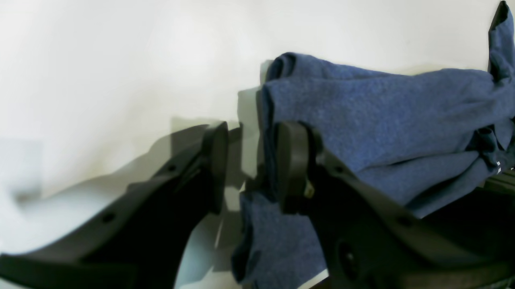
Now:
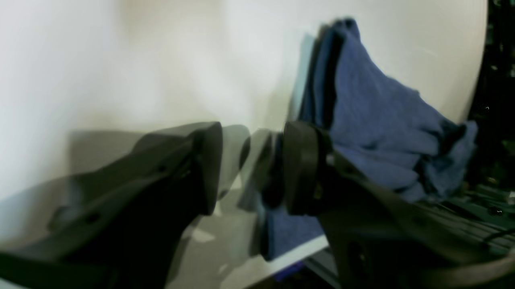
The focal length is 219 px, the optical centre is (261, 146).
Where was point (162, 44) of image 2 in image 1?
[88, 163]
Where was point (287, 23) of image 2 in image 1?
[218, 83]
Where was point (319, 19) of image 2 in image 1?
[258, 60]
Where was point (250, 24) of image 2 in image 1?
[173, 104]
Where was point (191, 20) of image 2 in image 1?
[109, 130]
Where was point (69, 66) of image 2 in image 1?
[18, 212]
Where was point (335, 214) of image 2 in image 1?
on the gripper
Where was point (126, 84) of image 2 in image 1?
[69, 207]
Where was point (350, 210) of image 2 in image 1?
on the gripper
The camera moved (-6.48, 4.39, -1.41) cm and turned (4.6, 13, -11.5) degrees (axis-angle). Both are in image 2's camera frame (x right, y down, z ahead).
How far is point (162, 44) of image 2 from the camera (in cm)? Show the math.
Match in image 1: (88, 163)
Lens distortion: small
With the camera's turn undone = (88, 163) rotated by (-4.6, -13, 11.5) degrees = (-15, 137)
Disparity in x = -15 - 162 = -177 px
Pixels from centre = -15 - 261 = -276 px
Depth = (focal length × move right - pixels from centre × move ahead) / disparity = (219 × (-6.48) - (-276) × (-1.41)) / (-177) = (-1419.12 - 389.16) / (-177) = -1808.28 / (-177) = 10.2 cm
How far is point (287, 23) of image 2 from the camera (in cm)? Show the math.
Match in image 1: (218, 83)
Lens distortion: small
With the camera's turn undone = (218, 83) rotated by (-4.6, -13, 11.5) degrees = (178, 85)
Disparity in x = 178 - 287 = -109 px
Pixels from centre = 178 - 261 = -83 px
Depth = (focal length × move right - pixels from centre × move ahead) / disparity = (219 × (-6.48) - (-83) × (-1.41)) / (-109) = (-1419.12 - 117.03) / (-109) = -1536.15 / (-109) = 14.1 cm
